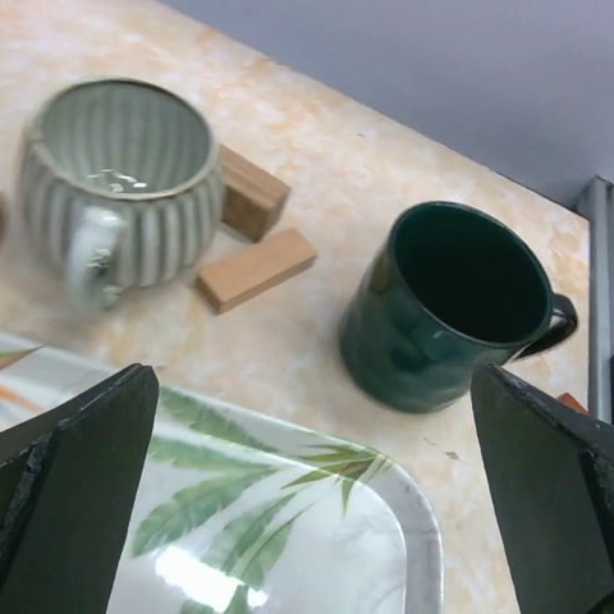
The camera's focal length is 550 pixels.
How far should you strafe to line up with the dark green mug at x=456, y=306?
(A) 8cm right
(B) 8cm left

A

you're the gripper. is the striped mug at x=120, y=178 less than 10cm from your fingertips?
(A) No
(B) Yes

A

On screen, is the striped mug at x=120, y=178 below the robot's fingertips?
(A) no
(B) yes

A

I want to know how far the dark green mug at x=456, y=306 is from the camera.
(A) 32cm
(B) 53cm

A

